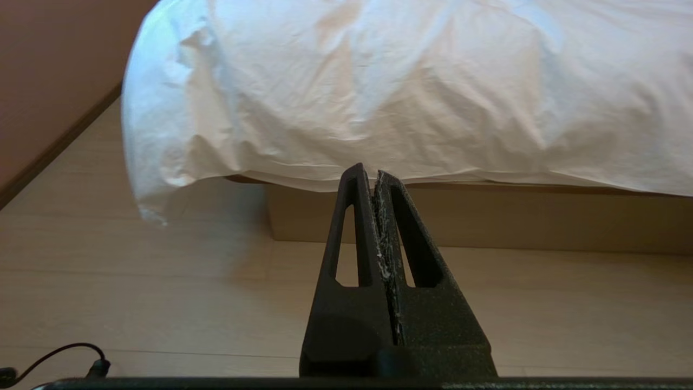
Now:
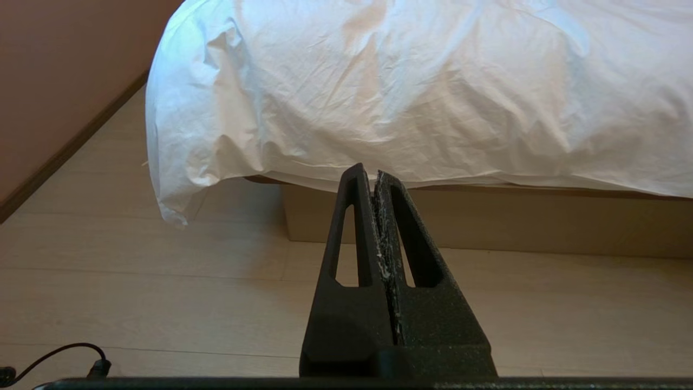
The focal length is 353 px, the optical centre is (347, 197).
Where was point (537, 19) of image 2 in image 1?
[511, 16]
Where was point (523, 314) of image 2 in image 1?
[507, 311]
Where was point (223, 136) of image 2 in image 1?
[197, 136]
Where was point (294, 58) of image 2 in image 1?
[267, 56]
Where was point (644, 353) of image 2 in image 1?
[625, 348]
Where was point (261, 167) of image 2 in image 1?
[237, 166]
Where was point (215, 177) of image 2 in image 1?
[191, 178]
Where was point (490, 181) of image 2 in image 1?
[469, 179]
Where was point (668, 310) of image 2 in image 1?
[650, 305]
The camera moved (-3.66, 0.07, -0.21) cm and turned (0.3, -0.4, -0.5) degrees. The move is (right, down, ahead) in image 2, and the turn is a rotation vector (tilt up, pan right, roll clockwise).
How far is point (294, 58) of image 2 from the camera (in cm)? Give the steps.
Match in image 1: (267, 56)
Lens distortion: small
Without the rotation = (267, 56) rotated by (-0.3, 0.4, 0.5) degrees = (271, 58)
Parallax in x = 271 - 294 = -23 px
Pixels from centre = 271 - 347 = -76 px
Depth = (focal length × move right - pixels from centre × move ahead) / parallax = (353 × (-3.66) - (-76) × (-0.21)) / (-23) = (-1291.98 - 15.96) / (-23) = -1307.94 / (-23) = 56.9 cm
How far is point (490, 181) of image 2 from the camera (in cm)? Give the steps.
Match in image 1: (469, 179)
Lens distortion: small
Without the rotation = (469, 179) rotated by (-0.3, 0.4, 0.5) degrees = (472, 182)
Parallax in x = 472 - 490 = -18 px
Pixels from centre = 472 - 347 = 125 px
Depth = (focal length × move right - pixels from centre × move ahead) / parallax = (353 × (-3.66) - 125 × (-0.21)) / (-18) = (-1291.98 - (-26.25)) / (-18) = -1265.73 / (-18) = 70.3 cm
